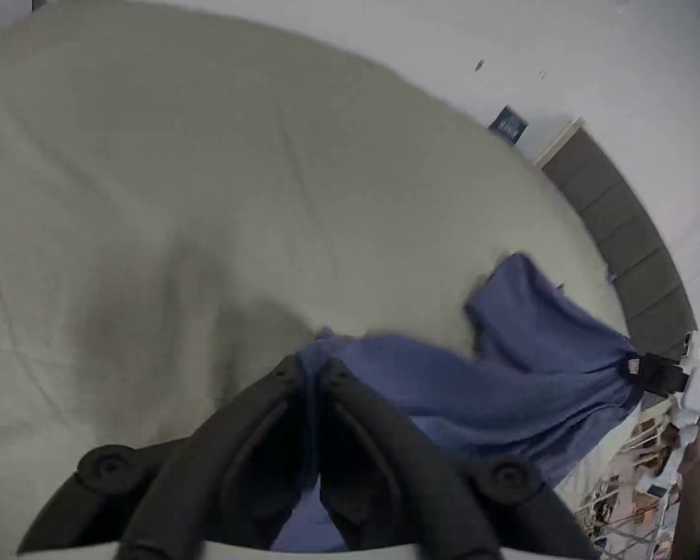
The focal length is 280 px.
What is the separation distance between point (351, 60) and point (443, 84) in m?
0.393

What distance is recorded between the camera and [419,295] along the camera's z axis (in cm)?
26.9

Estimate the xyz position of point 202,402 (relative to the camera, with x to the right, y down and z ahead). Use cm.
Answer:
(-8.5, 7.7, 14.3)

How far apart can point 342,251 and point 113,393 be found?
20.6 cm

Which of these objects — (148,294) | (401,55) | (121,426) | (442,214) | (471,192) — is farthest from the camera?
(401,55)

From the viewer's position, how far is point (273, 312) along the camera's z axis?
7.49 inches

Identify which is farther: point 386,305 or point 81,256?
point 386,305

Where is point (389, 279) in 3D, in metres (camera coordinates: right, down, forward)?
(0.037, 0.000, 0.258)

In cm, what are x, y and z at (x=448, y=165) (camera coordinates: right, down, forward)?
(18.7, -20.4, 46.9)

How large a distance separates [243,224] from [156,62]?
0.323 m

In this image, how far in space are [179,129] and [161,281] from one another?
168 millimetres

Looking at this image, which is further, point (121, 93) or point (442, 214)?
point (442, 214)

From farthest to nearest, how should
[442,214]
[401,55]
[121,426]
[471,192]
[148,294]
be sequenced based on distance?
[401,55]
[471,192]
[442,214]
[148,294]
[121,426]

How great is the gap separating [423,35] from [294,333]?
0.959 metres

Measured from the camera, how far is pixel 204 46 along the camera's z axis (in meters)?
0.318

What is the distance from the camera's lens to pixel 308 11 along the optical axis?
0.540 meters

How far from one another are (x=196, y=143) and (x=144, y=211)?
9.6 centimetres

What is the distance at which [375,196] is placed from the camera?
0.306m

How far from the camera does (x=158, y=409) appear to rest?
0.128m

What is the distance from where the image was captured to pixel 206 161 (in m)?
0.214

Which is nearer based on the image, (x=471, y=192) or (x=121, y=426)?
(x=121, y=426)

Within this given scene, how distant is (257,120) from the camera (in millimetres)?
275

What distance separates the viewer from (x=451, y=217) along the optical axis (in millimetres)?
373
